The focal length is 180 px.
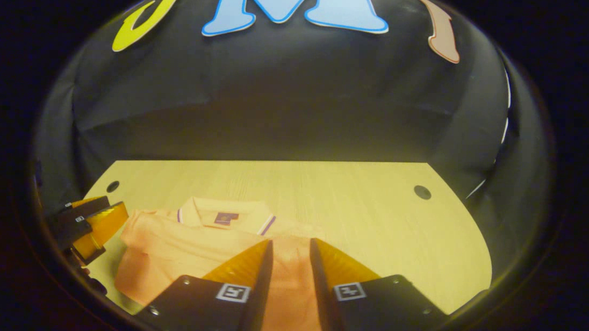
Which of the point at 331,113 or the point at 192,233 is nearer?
the point at 192,233

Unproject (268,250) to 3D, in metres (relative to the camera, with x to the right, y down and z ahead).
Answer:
(-0.020, 0.076, 0.119)

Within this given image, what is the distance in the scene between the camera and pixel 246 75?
10.64 inches

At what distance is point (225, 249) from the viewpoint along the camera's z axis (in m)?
0.201

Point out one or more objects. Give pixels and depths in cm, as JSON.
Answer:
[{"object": "worktop", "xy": [354, 209], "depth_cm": 29.7}]

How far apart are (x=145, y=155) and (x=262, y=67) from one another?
0.429 m

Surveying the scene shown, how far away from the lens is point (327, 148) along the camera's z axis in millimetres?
400

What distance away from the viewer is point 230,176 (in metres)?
0.360

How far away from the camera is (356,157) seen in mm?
425

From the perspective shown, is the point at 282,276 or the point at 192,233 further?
the point at 192,233

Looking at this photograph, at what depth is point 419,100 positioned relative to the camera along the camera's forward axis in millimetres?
307

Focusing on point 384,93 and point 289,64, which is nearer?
point 289,64

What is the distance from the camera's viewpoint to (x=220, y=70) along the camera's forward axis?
10.08 inches

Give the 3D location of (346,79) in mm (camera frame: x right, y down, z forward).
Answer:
(102, -190, 284)

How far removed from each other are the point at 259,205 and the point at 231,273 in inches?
8.42

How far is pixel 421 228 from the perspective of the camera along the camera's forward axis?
0.248 metres

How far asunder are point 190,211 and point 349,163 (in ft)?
1.250

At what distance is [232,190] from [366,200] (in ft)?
0.884
